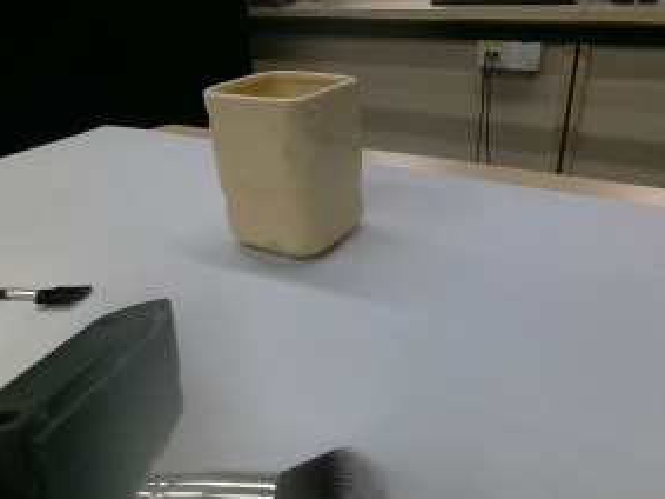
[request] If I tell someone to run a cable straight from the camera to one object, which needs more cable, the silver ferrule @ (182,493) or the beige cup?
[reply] The beige cup.
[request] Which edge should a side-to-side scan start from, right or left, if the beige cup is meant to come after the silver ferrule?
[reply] Left.
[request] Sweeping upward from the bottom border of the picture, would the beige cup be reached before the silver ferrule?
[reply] No.
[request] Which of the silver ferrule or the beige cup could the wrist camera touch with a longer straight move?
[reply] The beige cup.
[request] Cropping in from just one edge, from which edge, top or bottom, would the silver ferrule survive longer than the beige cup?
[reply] Top.
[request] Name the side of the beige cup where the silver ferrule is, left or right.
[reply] Left.
